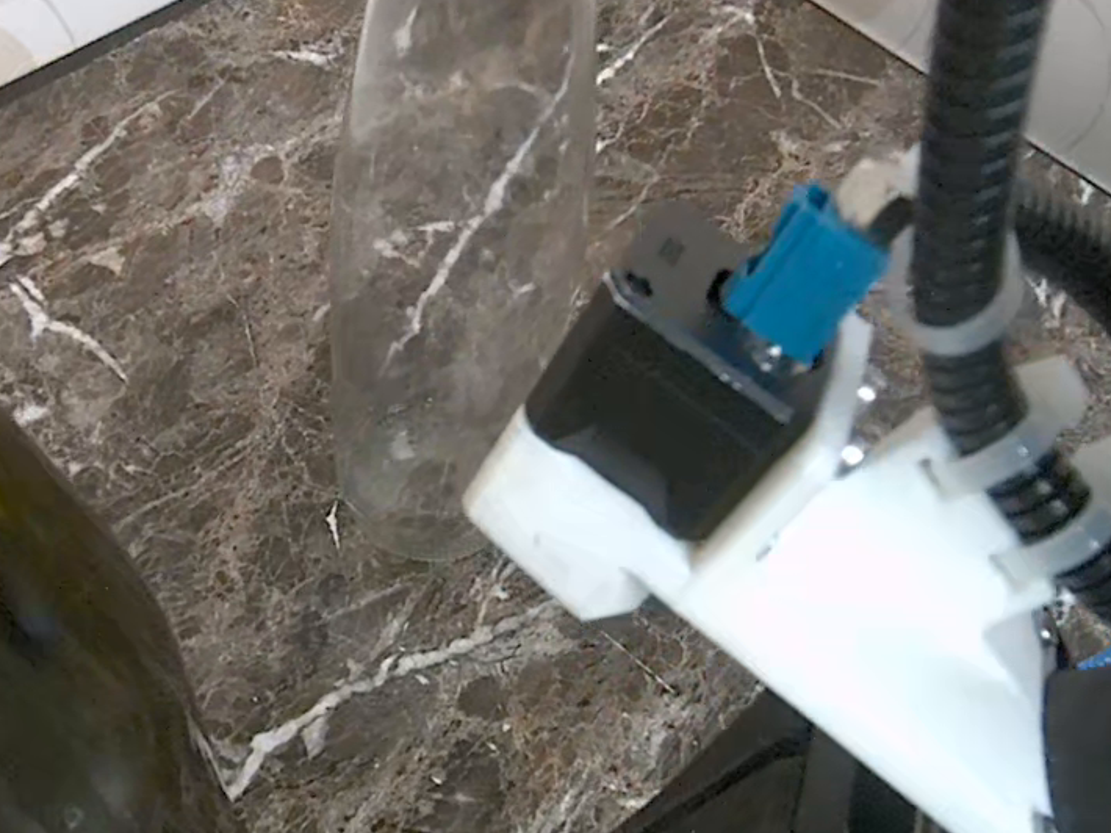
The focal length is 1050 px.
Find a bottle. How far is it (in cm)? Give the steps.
Location: (449, 122)
Opposite edges: (362, 44), (595, 61)
Size in the image = sqrt((595 - 362)^2 + (61 - 44)^2) = 234 px
Physical size ≈ 5.4 cm
Distance from the camera = focal length * physical size / size in the image = 1050 * 5.4 / 234 = 24.2 cm
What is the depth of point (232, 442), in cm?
41.1
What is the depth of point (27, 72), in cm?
52.7
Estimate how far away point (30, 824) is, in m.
0.184
